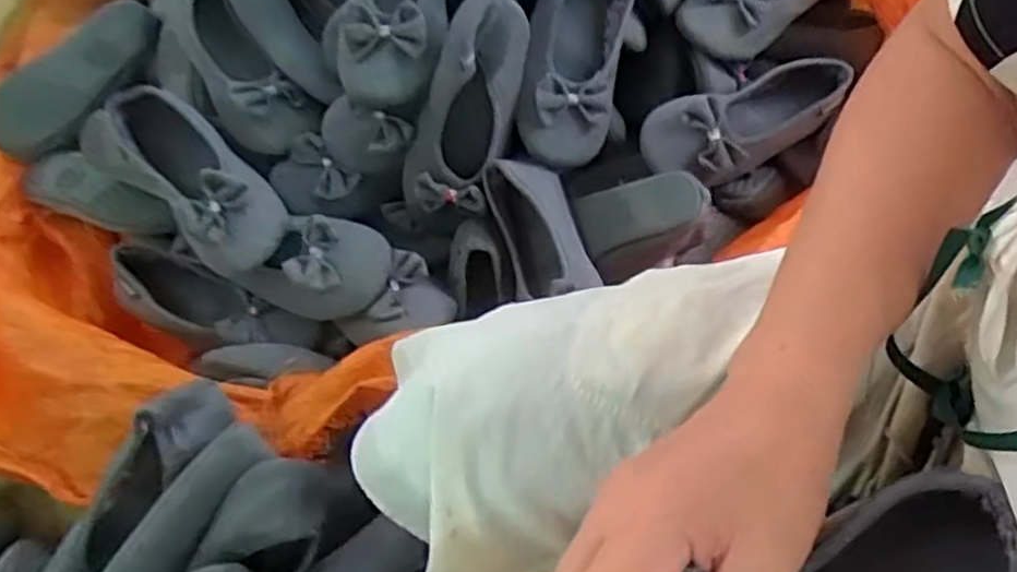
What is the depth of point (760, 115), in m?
0.719
